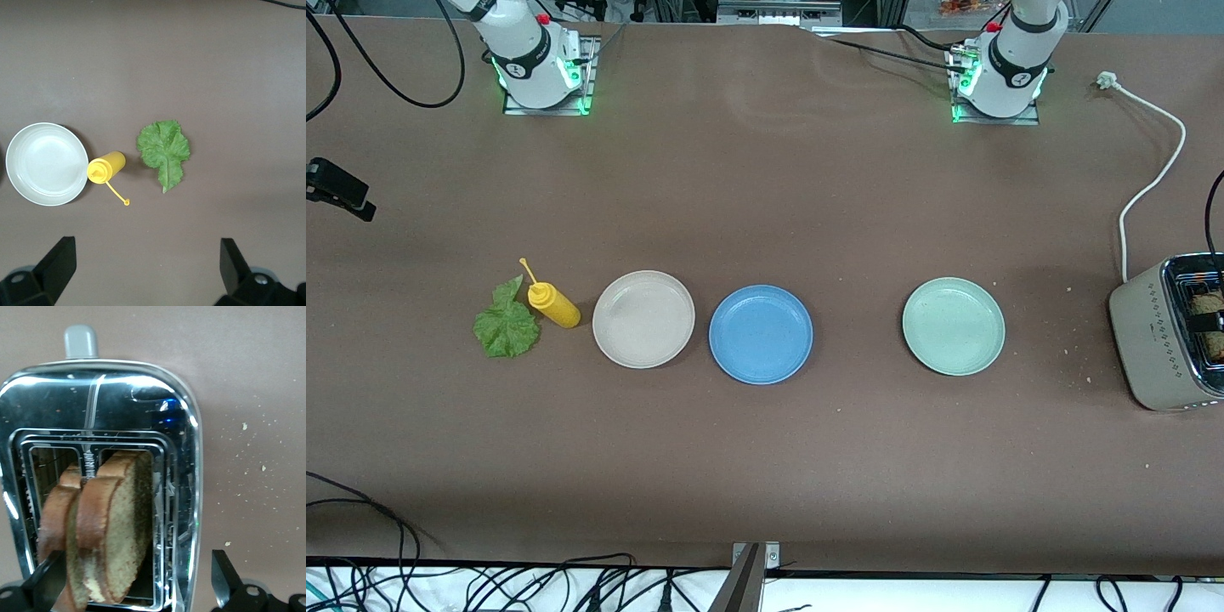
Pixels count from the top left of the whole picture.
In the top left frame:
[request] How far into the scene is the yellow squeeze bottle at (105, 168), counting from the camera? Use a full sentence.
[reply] The estimated depth of the yellow squeeze bottle at (105, 168) from the camera is 450 millimetres.
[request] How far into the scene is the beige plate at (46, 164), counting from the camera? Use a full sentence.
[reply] The estimated depth of the beige plate at (46, 164) from the camera is 609 millimetres.
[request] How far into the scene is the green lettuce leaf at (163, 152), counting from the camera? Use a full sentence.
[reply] The estimated depth of the green lettuce leaf at (163, 152) from the camera is 567 millimetres.
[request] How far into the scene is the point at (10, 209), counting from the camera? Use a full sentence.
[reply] The estimated depth of the point at (10, 209) from the camera is 640 millimetres.
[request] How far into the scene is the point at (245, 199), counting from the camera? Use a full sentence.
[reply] The estimated depth of the point at (245, 199) from the camera is 584 millimetres.
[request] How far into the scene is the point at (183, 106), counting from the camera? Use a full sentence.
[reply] The estimated depth of the point at (183, 106) from the camera is 569 millimetres.
